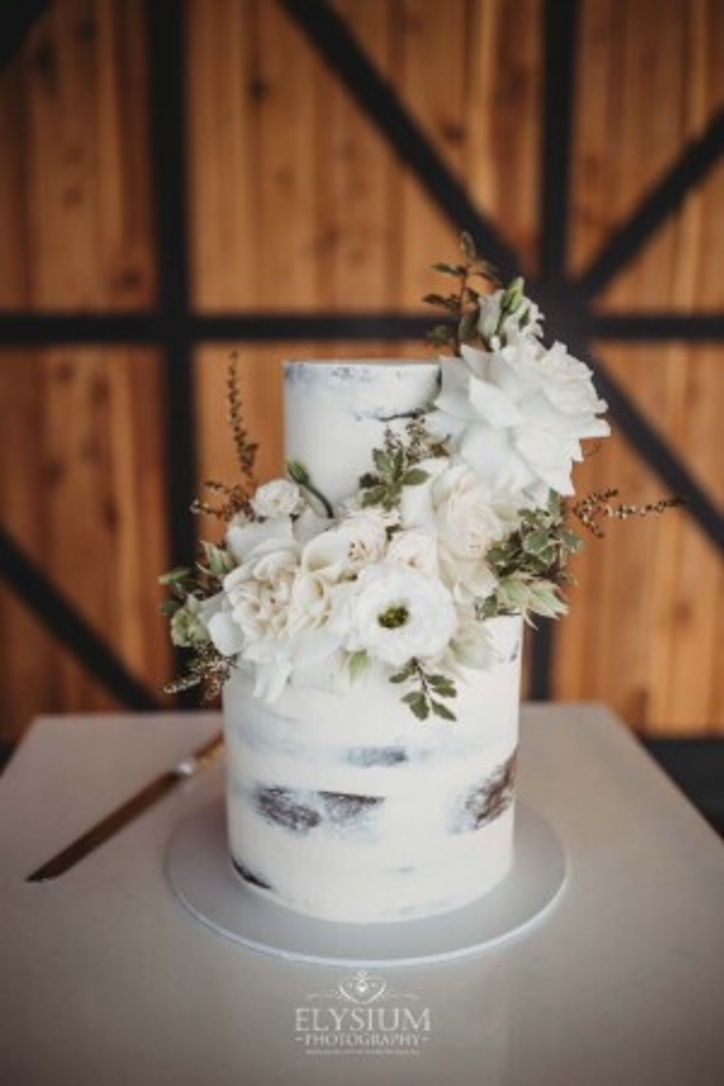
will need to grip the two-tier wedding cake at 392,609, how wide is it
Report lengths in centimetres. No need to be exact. 23 centimetres
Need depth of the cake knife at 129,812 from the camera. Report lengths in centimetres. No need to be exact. 117 centimetres
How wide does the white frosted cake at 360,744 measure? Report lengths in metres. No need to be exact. 0.19 metres
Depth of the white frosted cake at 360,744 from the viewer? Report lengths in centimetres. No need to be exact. 96 centimetres
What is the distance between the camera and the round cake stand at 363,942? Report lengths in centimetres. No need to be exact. 98 centimetres
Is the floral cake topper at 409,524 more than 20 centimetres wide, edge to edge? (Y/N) Y
